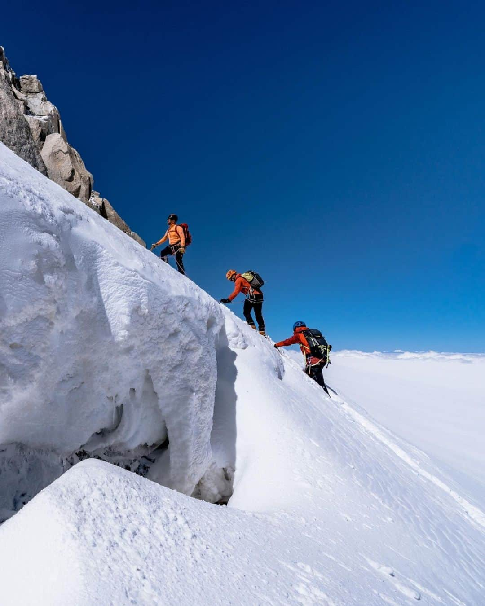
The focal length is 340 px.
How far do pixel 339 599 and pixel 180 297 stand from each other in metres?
3.11

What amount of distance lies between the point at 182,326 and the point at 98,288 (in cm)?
113

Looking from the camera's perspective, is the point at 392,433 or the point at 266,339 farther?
the point at 392,433

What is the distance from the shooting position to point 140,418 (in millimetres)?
3910

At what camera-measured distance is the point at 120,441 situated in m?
3.82

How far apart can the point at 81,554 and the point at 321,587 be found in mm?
1677

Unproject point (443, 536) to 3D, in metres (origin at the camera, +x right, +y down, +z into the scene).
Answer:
(2.90, 3.36, 4.90)

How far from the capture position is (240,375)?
5711 mm

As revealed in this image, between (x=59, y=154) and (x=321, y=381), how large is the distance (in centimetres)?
2110

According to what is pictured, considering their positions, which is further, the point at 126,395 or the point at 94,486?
the point at 126,395

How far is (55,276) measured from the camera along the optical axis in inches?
108

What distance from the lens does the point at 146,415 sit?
13.0 feet

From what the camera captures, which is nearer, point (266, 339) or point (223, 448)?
point (223, 448)

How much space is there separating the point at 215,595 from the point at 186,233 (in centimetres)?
889

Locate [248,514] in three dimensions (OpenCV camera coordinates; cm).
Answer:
(5, 193, 312)

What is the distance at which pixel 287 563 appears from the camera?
2561 mm

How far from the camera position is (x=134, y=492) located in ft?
8.14

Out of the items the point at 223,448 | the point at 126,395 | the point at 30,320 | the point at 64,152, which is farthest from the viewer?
the point at 64,152

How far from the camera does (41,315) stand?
8.93 ft

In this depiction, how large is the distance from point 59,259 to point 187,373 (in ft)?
6.38

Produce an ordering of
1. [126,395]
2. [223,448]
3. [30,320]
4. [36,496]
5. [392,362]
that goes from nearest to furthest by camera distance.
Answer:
[36,496] < [30,320] < [126,395] < [223,448] < [392,362]

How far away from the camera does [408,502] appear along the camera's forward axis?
5.31m

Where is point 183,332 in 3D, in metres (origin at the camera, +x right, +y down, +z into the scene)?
(-0.69, 0.35, 4.01)
